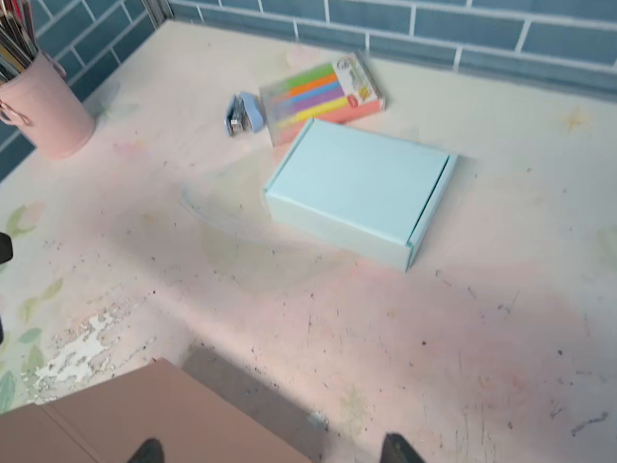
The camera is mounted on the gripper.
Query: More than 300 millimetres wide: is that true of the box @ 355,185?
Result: no
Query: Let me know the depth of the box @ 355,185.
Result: Judging by eye, the box @ 355,185 is 338 millimetres from the camera.
